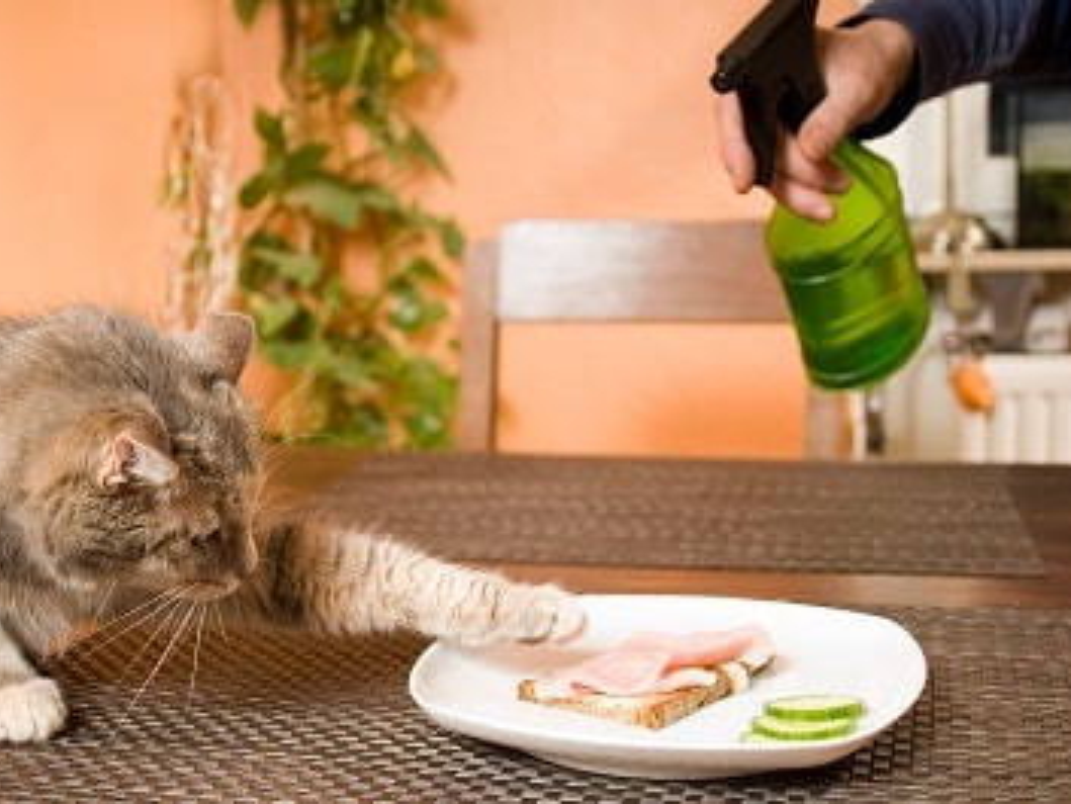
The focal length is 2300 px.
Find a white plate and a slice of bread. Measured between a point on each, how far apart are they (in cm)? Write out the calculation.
White plate: at (696, 735), depth: about 108.5 cm
Slice of bread: at (647, 702), depth: about 108.9 cm
Offset in the image plane: about 2.7 cm
Depth offset = 108.9 - 108.5 = 0.4 cm
Distance = sqrt(offset in the image plane^2 + depth offset^2) = sqrt(2.7^2 + 0.4^2) = 2.7 cm
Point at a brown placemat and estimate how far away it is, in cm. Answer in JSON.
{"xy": [690, 511], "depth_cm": 160.5}
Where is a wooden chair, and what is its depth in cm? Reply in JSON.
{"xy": [617, 295], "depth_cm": 208.1}
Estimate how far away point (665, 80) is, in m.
2.74
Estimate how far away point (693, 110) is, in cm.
272.5
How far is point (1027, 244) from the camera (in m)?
2.72
